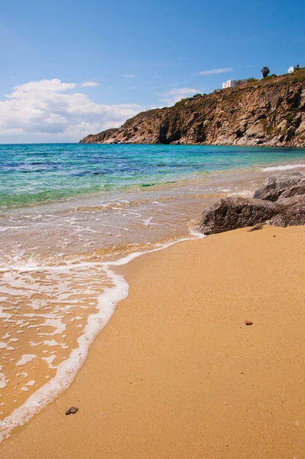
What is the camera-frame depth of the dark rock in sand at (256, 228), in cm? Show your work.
Edges: (247, 230), (263, 226)
Actual size across the line of sight ≈ 33.8 cm
Size in pixels = √((263 − 247)² + (230 − 226)²) = 16 px
Focal length ≈ 300 px
Depth = focal length × actual size / size in pixels = 300 × 33.8 / 16 = 633.8 cm
